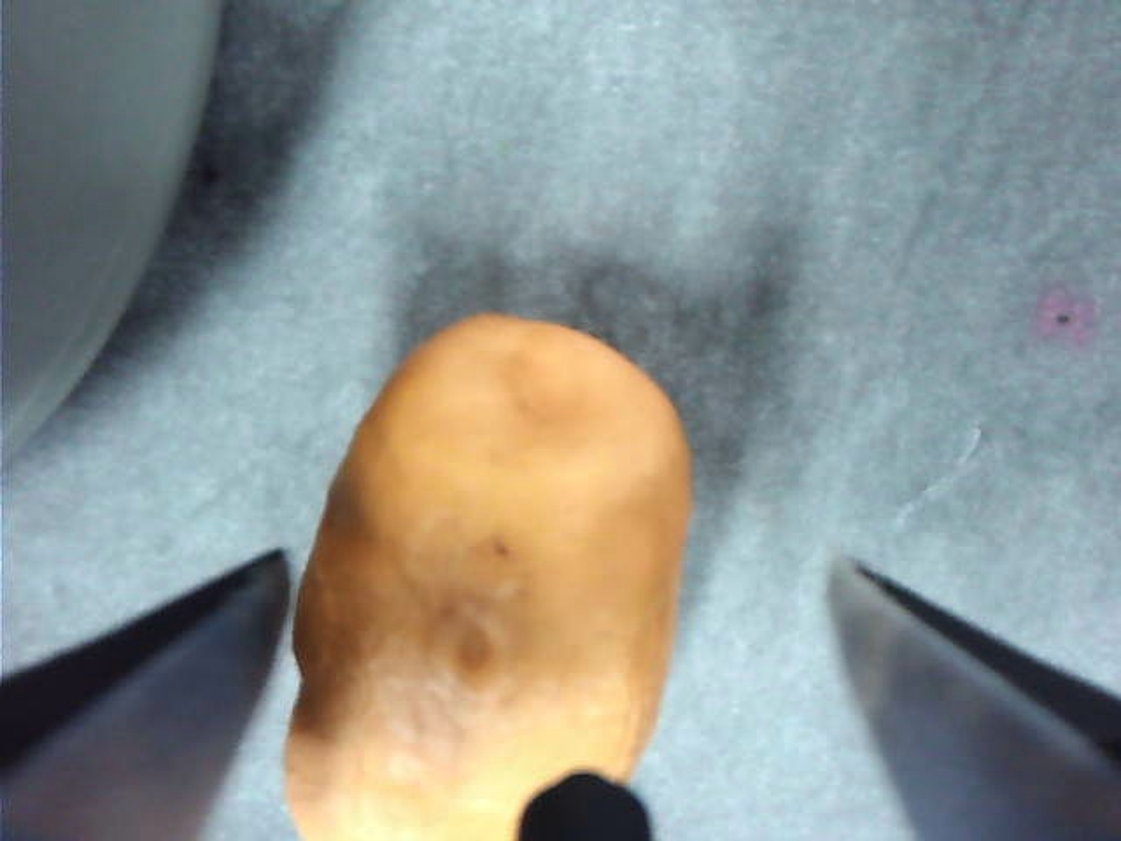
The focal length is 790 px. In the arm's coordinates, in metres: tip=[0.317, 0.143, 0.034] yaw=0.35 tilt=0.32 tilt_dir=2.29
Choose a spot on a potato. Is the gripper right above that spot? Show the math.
Potato: pixel (487, 605)
Where the gripper would land: (573, 570)
Offset right in the image ≈ -0.006 m
Offset up in the image ≈ 0.007 m, after correcting for the viewing angle (in raw pixels, the point is below the landing spot)
Image right, in the arm's axes = (cos(yaw), sin(yaw)) = (cos(0.35), sin(0.35)) = (0.939, 0.343)
Image up, in the arm's axes = (-sin(yaw), cos(yaw)) = (-0.343, 0.939)
Move = offset right × image right + offset up × image up = -0.006 × (0.939, 0.343) + 0.007 × (-0.343, 0.939) = (-0.008, 0.005) m
Target = tip + move = (0.317, 0.143) + (-0.008, 0.005) = (0.309, 0.148) m
Distance to move = √((-0.008)² + 0.005²) = 0.009 m
Lined up (within 0.02 m)? 0.009 < 0.02, so yes
